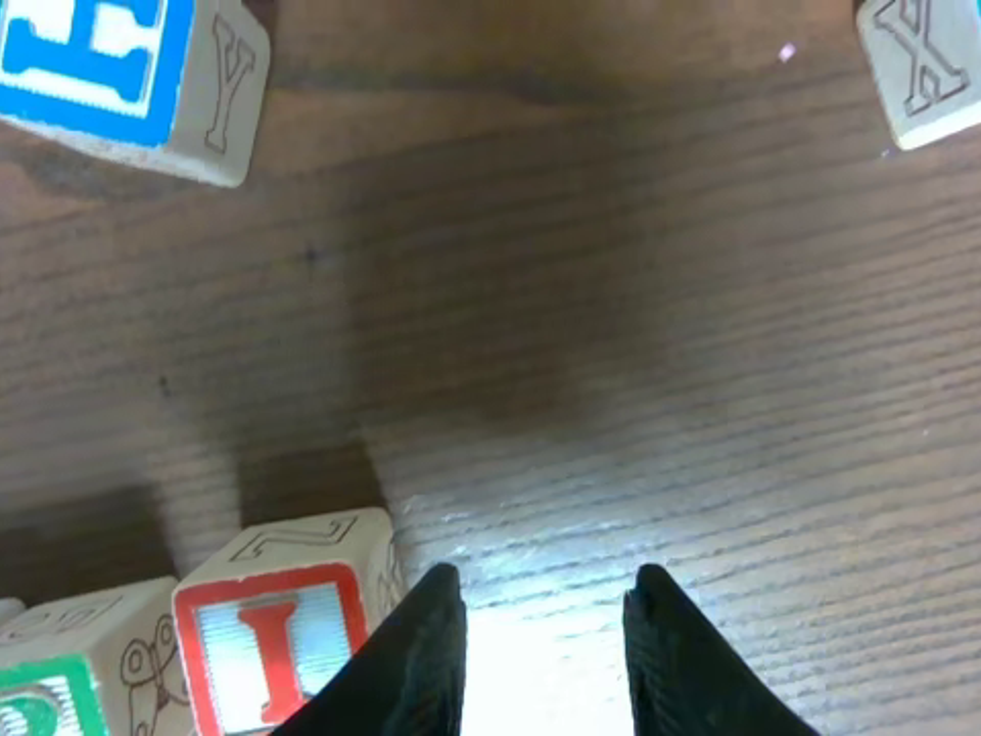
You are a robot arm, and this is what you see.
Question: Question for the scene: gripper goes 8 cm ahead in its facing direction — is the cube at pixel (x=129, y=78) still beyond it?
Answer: no

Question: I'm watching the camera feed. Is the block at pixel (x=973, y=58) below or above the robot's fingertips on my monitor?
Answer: above

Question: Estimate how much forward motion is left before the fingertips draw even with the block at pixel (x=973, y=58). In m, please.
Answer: 0.048 m

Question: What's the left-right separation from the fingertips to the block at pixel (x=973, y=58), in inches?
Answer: right by 2.8 in

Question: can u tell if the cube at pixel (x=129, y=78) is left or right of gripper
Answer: left

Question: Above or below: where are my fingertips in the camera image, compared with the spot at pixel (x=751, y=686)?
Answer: above

